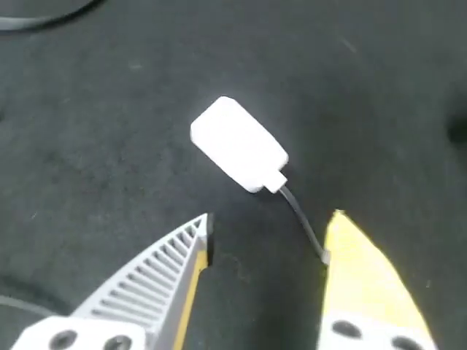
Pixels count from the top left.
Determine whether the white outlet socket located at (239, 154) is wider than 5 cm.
No.
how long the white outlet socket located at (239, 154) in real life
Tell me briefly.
Somewhere around 6.1 cm.
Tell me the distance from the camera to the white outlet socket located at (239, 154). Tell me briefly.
About 18.4 cm from the camera.
